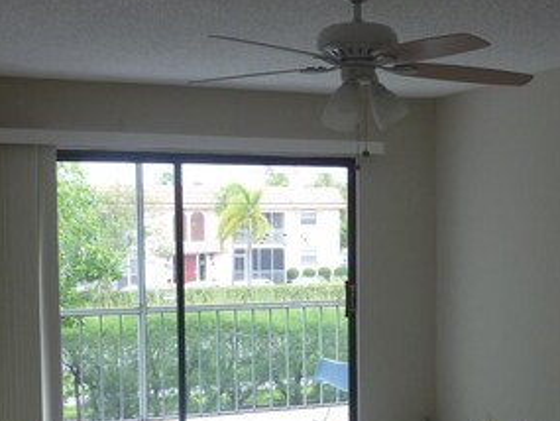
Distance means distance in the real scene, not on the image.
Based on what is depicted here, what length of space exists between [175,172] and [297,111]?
0.87 m

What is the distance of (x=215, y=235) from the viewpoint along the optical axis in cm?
610

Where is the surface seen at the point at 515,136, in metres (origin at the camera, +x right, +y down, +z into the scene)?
(1.39, -0.44, 5.15)

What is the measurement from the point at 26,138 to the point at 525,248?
292cm

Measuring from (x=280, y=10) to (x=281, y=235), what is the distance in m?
3.02

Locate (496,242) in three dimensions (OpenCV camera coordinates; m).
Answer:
(1.33, 0.20, 5.35)

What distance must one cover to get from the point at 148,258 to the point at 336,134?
148 cm

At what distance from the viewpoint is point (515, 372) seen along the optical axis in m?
5.12

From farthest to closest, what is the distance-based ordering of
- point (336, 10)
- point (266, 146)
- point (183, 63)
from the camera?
point (266, 146) > point (183, 63) > point (336, 10)

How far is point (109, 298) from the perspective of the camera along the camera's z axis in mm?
6067

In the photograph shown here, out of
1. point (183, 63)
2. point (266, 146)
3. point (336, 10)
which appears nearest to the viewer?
point (336, 10)

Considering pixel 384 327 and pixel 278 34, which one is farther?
pixel 384 327

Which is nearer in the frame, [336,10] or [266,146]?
[336,10]

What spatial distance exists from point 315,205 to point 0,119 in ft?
6.91

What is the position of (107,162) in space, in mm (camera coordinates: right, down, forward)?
(-1040, -282, 5567)

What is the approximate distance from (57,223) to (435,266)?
8.18 feet

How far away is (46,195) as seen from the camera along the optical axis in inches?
209

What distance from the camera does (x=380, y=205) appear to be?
5940mm

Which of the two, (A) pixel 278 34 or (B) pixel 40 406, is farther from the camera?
(B) pixel 40 406

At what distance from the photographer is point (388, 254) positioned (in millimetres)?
5958

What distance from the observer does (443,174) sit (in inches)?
235

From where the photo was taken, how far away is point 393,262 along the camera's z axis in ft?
19.6

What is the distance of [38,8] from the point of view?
3655 mm
